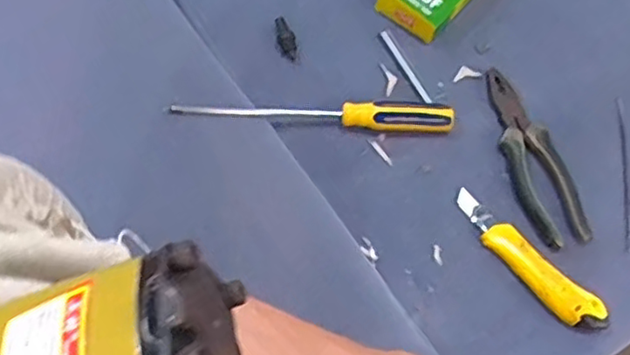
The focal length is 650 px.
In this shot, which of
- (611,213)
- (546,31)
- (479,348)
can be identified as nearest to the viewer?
(479,348)

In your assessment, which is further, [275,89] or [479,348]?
[275,89]

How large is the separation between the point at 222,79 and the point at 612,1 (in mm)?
478

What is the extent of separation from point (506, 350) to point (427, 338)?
0.07 m

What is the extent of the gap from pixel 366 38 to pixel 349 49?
0.03 m

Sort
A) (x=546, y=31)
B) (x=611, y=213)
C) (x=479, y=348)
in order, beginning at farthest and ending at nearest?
1. (x=546, y=31)
2. (x=611, y=213)
3. (x=479, y=348)

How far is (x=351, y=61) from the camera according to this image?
713 millimetres

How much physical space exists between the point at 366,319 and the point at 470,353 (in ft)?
0.33

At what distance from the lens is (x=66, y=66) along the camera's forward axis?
2.254 ft

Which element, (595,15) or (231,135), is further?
(595,15)

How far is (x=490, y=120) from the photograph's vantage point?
689mm

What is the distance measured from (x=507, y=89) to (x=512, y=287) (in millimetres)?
212

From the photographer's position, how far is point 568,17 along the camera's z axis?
2.519ft

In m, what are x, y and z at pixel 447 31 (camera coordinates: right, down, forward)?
(0.147, -0.162, 0.727)

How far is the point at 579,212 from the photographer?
66.3cm

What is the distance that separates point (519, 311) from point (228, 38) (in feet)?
1.38

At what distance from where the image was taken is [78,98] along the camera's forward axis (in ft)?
2.21

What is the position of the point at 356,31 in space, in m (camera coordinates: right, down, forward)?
(0.047, -0.165, 0.737)

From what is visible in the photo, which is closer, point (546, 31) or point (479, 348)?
point (479, 348)

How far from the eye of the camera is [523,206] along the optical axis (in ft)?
2.16

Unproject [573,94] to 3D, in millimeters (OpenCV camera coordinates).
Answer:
(288, -92, 730)

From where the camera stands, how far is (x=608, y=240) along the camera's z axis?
0.66 metres

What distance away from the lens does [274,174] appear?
65.6 centimetres
